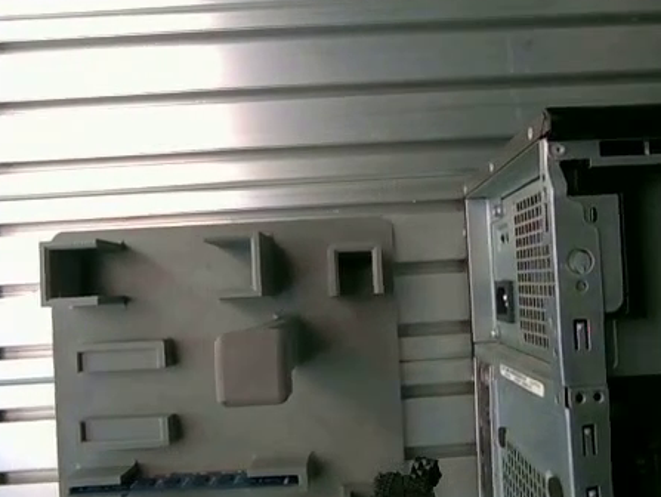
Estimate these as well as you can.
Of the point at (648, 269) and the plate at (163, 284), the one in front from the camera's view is the point at (648, 269).
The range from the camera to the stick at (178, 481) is 36.2 centimetres.
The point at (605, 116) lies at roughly 21.0 centimetres from the camera.
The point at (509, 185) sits 30.4 centimetres from the camera.
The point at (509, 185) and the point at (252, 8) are 21.3 centimetres apart.
